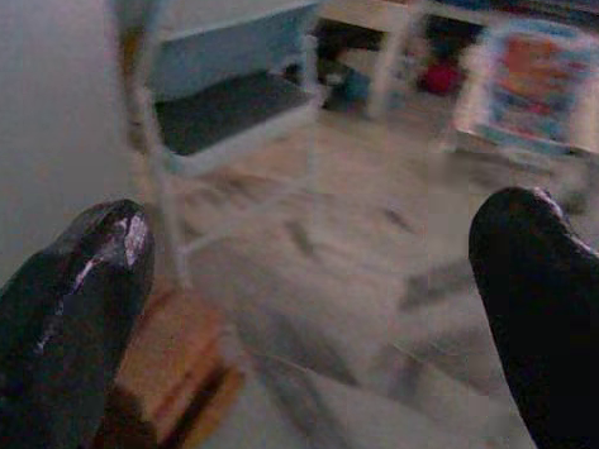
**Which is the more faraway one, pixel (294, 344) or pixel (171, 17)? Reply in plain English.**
Pixel (294, 344) is further away.

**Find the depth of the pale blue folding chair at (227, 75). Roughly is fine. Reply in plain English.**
About 97 cm from the camera.

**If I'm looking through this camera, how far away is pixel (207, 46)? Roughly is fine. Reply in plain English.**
Depth: 82 cm.

